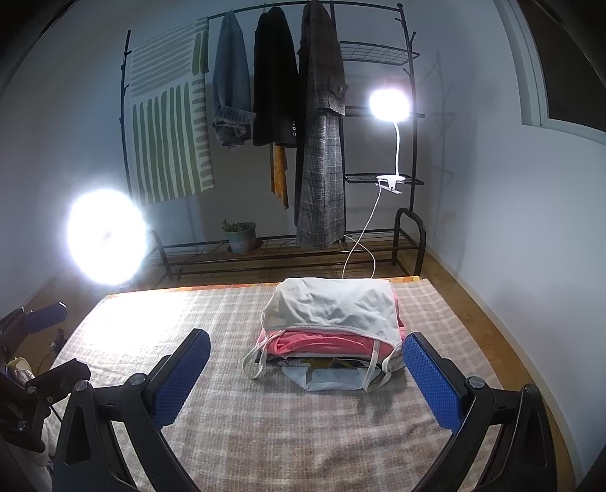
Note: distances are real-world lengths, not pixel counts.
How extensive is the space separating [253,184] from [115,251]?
1040 mm

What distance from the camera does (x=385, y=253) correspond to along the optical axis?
4.728 ft

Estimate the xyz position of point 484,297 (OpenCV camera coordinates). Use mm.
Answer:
(908, 171, 903)

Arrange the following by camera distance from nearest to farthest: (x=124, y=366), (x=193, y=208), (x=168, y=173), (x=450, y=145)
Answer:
1. (x=124, y=366)
2. (x=168, y=173)
3. (x=450, y=145)
4. (x=193, y=208)

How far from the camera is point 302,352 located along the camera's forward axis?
0.393 meters

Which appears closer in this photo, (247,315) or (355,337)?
(355,337)

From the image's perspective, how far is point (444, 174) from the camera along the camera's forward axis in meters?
1.175

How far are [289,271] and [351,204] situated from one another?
68.0 centimetres

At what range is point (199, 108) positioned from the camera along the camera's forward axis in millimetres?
754

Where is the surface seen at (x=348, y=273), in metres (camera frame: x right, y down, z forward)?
(0.251, 0.055, 1.314)

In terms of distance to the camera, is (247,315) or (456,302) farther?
(456,302)

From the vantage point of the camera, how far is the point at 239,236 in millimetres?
1037

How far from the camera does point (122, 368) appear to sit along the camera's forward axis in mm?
383

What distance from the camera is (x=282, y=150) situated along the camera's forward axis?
0.839 meters

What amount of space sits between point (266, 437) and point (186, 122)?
3.660 feet

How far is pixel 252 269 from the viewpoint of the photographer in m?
1.347

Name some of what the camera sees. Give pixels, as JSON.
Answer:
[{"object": "black clothes rack", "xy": [343, 151]}]

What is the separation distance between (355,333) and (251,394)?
21.8 centimetres
